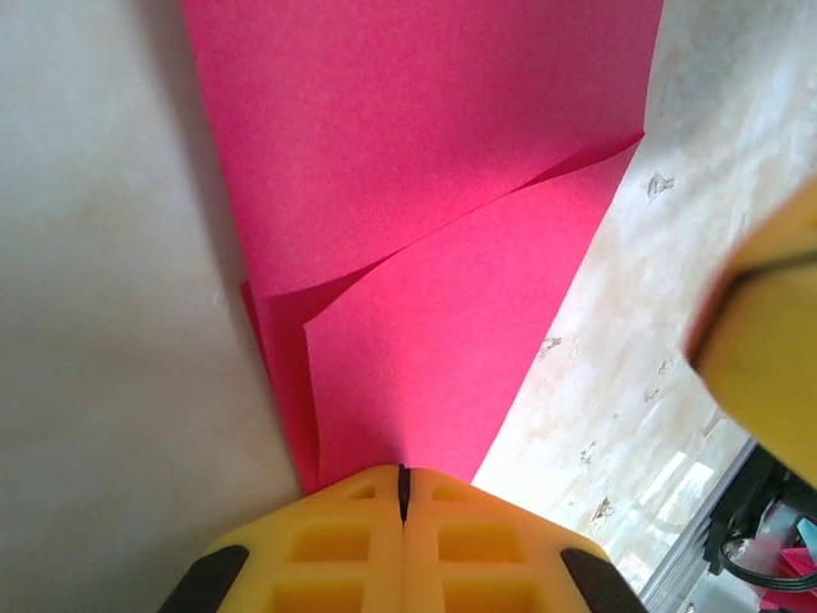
Query: the 3d offset from hand to the paper at (421,153) in hand frame
1) 0 centimeters right; 6 centimeters up; 1 centimeter forward
2) 0 centimeters right; 6 centimeters down; 1 centimeter forward
Result: 1
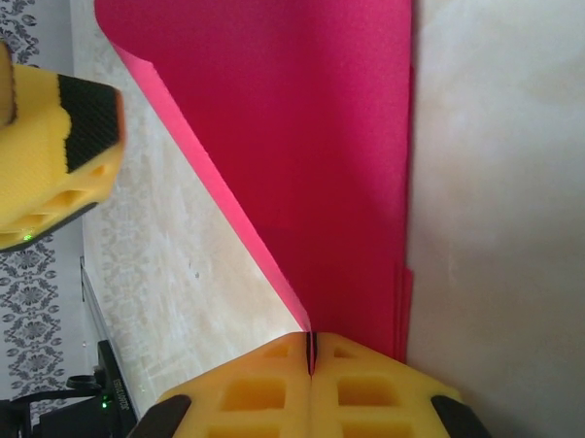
Query: the 3d offset from hand to the paper at (311,117) in hand frame
1) 0 centimeters left; 5 centimeters up; 1 centimeter forward
2) 0 centimeters left; 5 centimeters down; 1 centimeter forward
Result: 1
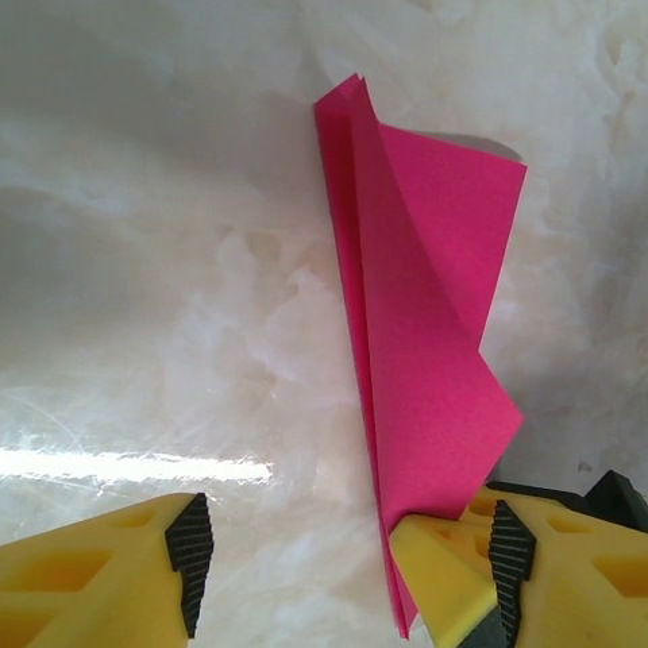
Query: the 3d offset from hand to the folded magenta-pink paper wedge at (431,311) in hand frame
1) 2 centimeters right; 2 centimeters up; 6 centimeters forward
2) 2 centimeters left; 2 centimeters up; 6 centimeters forward
Result: 1
